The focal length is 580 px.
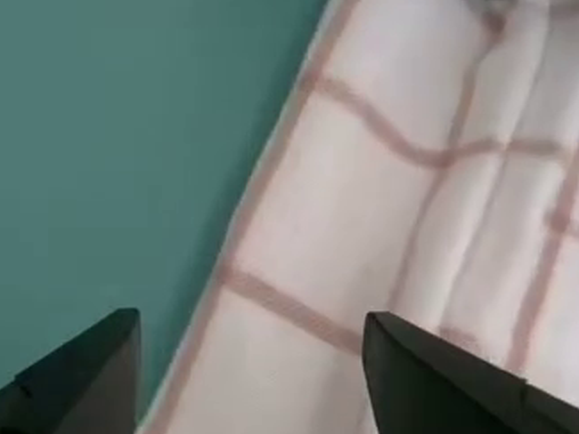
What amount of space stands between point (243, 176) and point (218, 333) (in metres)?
0.055

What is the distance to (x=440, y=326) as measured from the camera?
0.205m

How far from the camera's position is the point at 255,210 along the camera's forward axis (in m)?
0.196

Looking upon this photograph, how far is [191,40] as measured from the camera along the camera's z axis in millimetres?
207

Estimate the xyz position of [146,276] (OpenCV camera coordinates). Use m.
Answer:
(-0.047, 0.020, 0.184)

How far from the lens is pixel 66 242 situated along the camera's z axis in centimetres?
17.7

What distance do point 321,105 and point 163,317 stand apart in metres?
0.093

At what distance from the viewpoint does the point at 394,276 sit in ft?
0.694

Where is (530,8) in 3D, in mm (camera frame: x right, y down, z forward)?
(87, -77, 233)

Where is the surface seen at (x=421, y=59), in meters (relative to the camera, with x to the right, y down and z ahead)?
(0.048, -0.059, 0.230)

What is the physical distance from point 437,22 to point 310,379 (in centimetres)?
14.3

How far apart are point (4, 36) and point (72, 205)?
0.063 m

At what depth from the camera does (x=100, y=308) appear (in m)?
0.177

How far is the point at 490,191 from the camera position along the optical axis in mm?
223

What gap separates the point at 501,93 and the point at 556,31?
0.032 metres

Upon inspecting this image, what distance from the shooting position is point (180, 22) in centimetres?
20.7

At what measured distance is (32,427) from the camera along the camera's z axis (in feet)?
0.189

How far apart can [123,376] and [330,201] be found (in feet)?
0.434
